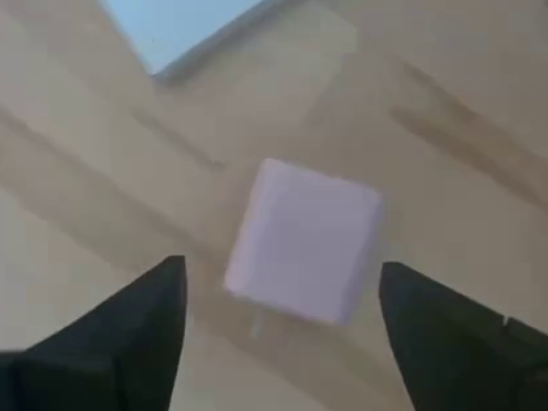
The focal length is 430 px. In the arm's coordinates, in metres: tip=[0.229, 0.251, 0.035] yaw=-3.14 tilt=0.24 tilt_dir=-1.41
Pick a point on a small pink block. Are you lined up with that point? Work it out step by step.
Small pink block: pixel (307, 231)
Where the gripper would land: (293, 254)
Gap right in the image: about 0.005 m
Gap up in the image: about 0.007 m
Image right, in the arm's axes = (cos(yaw), sin(yaw)) = (cos(-3.14), sin(-3.14)) = (-1.000, -0.002)
Image up, in the arm's axes = (-sin(yaw), cos(yaw)) = (0.002, -1.000)
Move = gap right * image right + gap up * image up = 0.005 * (-1.000, -0.002) + 0.007 * (0.002, -1.000) = (-0.005, -0.007) m
Target = tip + move = (0.229, 0.251) + (-0.005, -0.007) = (0.224, 0.244) m
Length of the move = sqrt((-0.005)^2 + (-0.007)^2) = 0.009 m
Lined up (within 0.02 m)? 0.009 < 0.02, so yes
